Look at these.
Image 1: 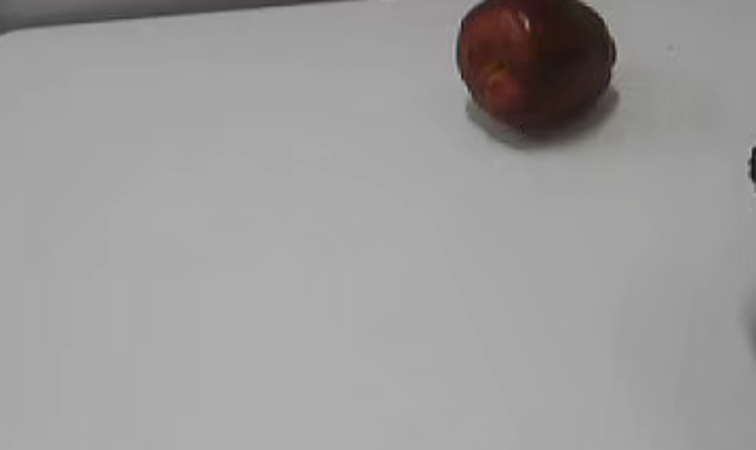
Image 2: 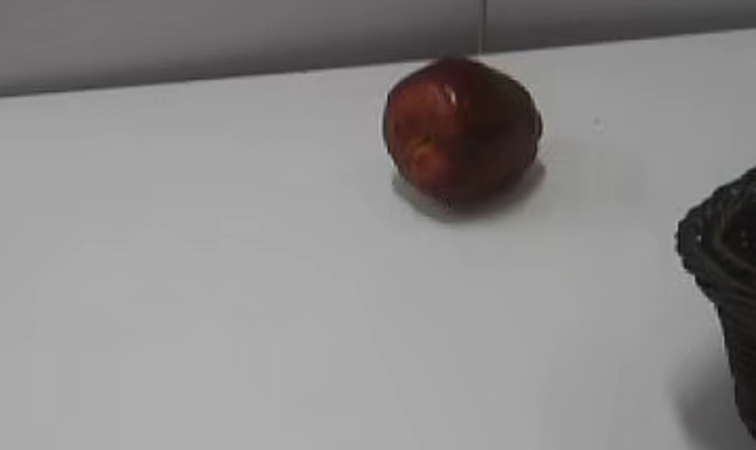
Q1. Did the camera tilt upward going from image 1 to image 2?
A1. Yes

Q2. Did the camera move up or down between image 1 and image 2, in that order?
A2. Up

